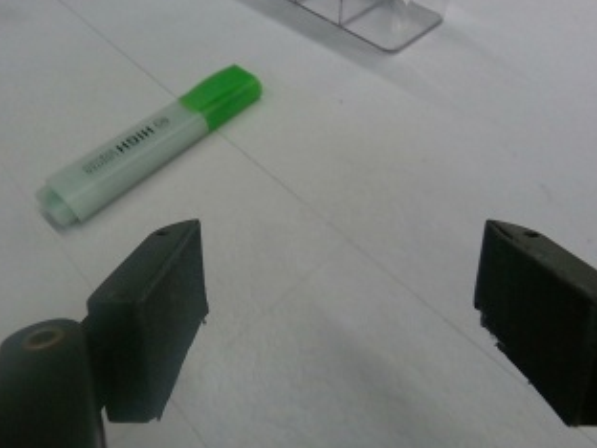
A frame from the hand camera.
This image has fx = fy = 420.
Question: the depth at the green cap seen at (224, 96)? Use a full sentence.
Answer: In this image, the depth of the green cap seen at (224, 96) is roughly 0.214 m.

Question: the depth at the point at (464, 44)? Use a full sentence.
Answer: In this image, the depth of the point at (464, 44) is roughly 0.259 m.

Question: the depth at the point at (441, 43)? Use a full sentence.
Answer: In this image, the depth of the point at (441, 43) is roughly 0.260 m.

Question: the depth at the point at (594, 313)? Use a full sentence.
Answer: In this image, the depth of the point at (594, 313) is roughly 0.066 m.

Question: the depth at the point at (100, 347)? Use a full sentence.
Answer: In this image, the depth of the point at (100, 347) is roughly 0.067 m.

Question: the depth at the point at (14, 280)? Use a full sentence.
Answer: In this image, the depth of the point at (14, 280) is roughly 0.173 m.

